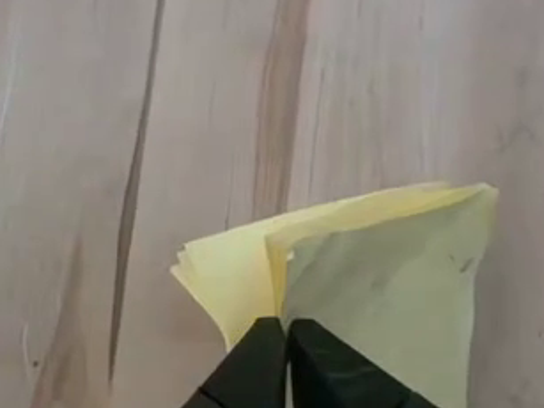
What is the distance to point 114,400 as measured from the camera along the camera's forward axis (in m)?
0.150

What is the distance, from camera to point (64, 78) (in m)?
0.162

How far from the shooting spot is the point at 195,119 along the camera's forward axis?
16.6 cm

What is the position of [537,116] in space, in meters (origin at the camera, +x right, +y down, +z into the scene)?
(0.081, -0.026, 0.182)

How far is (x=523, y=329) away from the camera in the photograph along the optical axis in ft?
0.560

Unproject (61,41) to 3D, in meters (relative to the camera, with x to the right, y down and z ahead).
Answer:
(-0.060, -0.046, 0.164)

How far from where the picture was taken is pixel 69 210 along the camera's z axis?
0.513ft

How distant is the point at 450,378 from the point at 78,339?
104 mm

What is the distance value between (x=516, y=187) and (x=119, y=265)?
119mm

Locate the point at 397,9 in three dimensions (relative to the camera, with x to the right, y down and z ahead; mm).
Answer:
(38, -59, 181)

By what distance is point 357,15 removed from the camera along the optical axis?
0.585 feet

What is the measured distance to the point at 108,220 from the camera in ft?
0.517

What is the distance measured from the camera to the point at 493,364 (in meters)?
0.168

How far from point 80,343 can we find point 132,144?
57 millimetres

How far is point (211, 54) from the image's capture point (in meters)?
0.170

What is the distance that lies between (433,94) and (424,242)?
49mm

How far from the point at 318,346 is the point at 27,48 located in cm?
12.4

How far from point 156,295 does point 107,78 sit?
0.207ft
